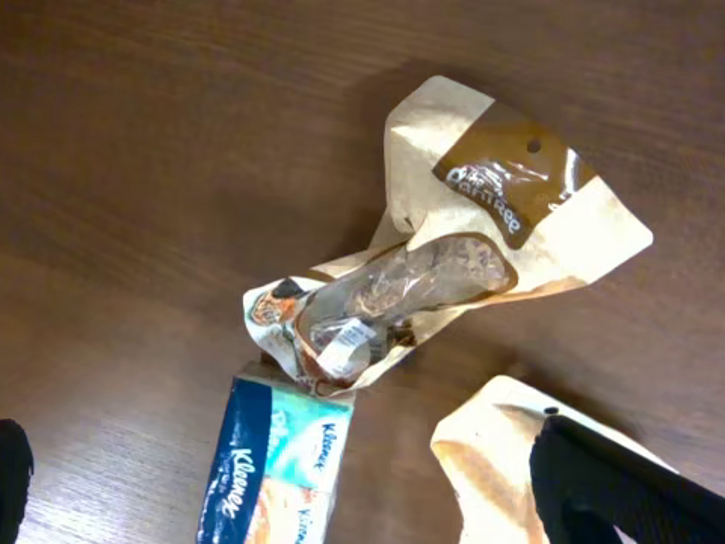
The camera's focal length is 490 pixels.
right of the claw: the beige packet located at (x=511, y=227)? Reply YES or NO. YES
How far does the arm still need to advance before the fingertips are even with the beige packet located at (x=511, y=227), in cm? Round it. 19
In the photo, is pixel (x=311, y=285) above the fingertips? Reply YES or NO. YES
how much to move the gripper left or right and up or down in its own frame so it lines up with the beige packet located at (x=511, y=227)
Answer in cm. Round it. 12 right, then 3 down
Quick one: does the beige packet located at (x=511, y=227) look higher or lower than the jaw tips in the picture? higher
